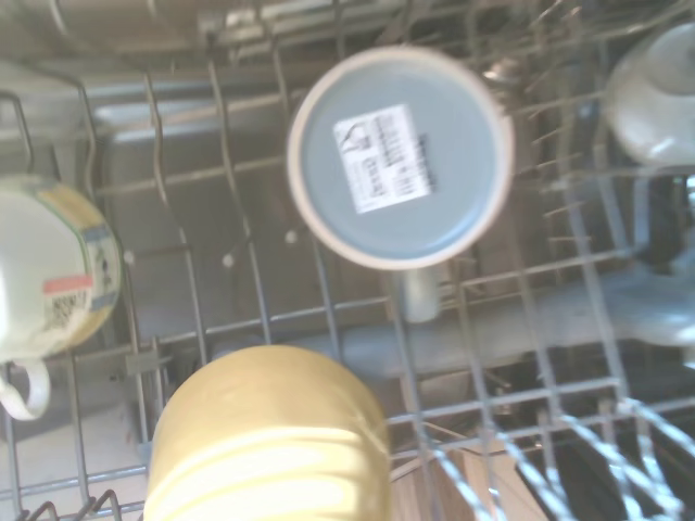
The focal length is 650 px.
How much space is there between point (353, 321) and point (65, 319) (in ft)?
0.421

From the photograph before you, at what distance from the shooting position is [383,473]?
0.253 metres

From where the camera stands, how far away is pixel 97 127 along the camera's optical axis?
12.66 inches

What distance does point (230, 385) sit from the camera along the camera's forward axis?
0.264 m

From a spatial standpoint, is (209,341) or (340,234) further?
(209,341)

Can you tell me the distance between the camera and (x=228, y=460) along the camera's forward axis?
0.230 metres

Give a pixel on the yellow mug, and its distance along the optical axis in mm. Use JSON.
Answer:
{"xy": [269, 432], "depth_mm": 236}

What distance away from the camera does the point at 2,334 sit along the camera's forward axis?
0.753 ft

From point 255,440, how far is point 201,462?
2.0cm

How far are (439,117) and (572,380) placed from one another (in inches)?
6.58

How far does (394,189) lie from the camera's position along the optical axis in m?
0.226

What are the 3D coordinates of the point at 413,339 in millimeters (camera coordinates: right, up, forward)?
(27, -36, 315)

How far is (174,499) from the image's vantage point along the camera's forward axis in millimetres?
228

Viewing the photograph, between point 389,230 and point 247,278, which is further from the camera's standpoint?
point 247,278

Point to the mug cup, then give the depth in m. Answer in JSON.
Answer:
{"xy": [400, 155], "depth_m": 0.225}

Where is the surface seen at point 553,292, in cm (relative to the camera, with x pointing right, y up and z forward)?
(9.7, -1.4, 32.3)

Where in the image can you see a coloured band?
[104, 267]

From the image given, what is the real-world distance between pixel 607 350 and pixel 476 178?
0.133 m

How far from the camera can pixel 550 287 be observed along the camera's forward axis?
0.326 metres
